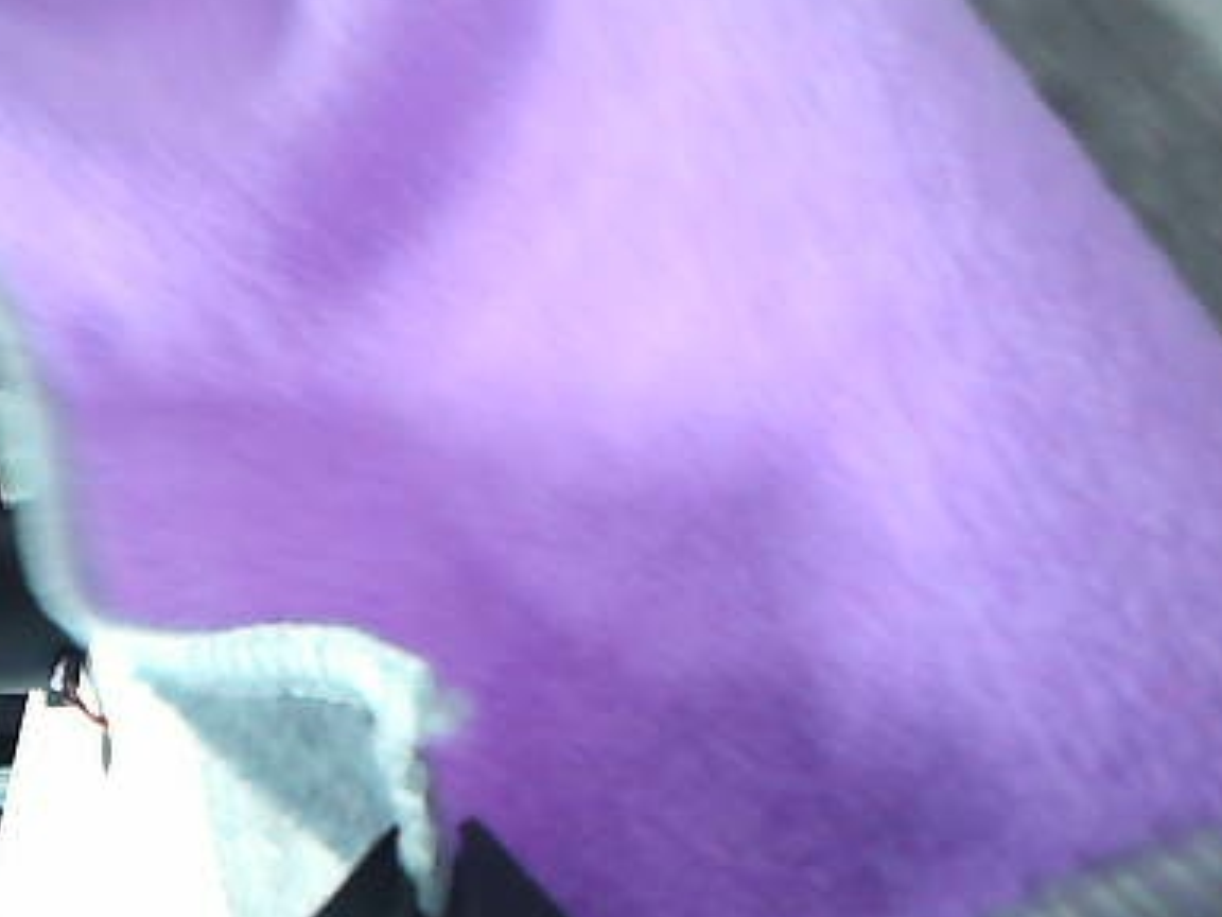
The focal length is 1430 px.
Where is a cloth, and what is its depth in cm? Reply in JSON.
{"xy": [526, 249], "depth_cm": 16.5}
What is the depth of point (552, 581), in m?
0.146
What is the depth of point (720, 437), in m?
0.142
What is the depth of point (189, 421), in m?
0.170
